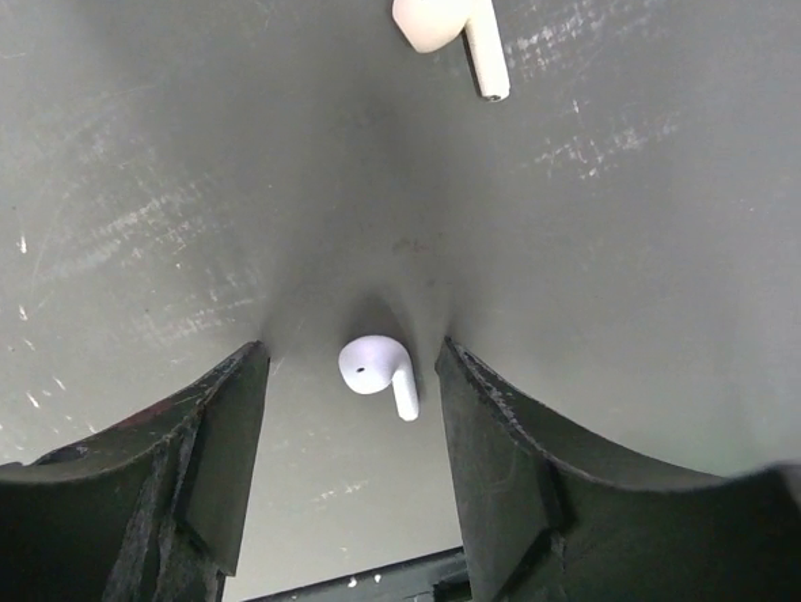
The lateral move that lines the hand up with the white earbud is 0.7 centimeters to the right.
